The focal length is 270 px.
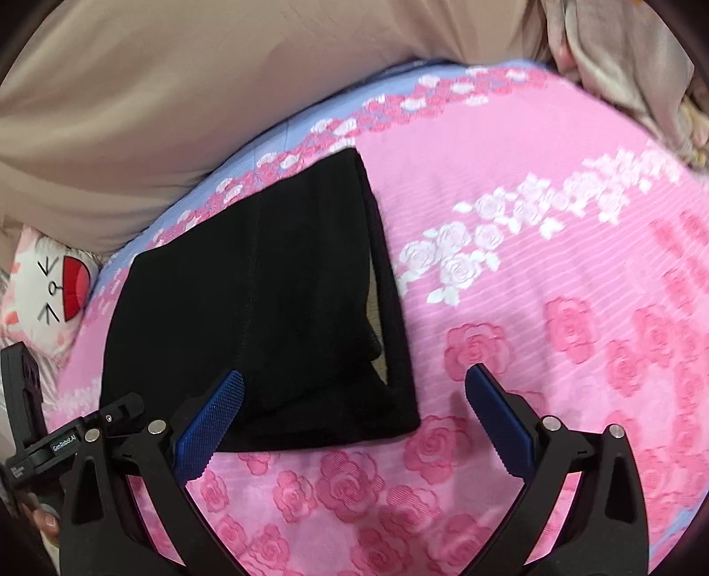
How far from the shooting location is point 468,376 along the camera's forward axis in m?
0.112

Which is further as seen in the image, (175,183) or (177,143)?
(175,183)

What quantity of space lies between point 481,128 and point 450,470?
0.303m

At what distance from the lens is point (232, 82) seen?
0.961ft

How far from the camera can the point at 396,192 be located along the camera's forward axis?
22.9 cm

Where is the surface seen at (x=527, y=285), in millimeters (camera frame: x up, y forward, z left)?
(3, 141, -105)

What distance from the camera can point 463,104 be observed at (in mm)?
267

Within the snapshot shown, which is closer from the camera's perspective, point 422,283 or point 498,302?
point 498,302

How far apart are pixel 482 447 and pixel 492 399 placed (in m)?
0.043

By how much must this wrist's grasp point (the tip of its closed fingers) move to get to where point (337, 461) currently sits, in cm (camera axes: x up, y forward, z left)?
(-6.1, 0.3, 1.0)

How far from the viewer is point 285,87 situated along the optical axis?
13.49 inches

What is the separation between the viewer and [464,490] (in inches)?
3.86

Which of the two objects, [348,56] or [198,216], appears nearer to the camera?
[348,56]

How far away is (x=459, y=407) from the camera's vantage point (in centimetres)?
12.4

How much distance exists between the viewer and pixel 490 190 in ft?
0.622

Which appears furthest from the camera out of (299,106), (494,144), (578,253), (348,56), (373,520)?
(299,106)

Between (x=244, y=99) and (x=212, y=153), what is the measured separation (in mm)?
133

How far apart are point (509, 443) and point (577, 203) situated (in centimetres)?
18.5

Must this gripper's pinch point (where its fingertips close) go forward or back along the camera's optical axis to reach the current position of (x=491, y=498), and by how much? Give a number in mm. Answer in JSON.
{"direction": "back", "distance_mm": 39}

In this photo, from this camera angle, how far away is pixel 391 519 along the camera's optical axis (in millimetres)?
103

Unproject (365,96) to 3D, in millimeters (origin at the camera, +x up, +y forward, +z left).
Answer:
(314, 363, -19)

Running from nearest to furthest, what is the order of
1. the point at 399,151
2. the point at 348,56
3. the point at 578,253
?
the point at 578,253, the point at 399,151, the point at 348,56

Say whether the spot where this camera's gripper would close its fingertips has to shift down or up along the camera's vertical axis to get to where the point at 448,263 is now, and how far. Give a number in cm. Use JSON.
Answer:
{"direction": "up", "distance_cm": 5.4}

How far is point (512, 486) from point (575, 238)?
15.8 cm

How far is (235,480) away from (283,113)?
51.4 cm

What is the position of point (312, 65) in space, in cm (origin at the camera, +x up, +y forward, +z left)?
(35.2, 31.7, 6.5)

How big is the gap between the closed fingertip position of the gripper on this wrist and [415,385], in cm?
3.8
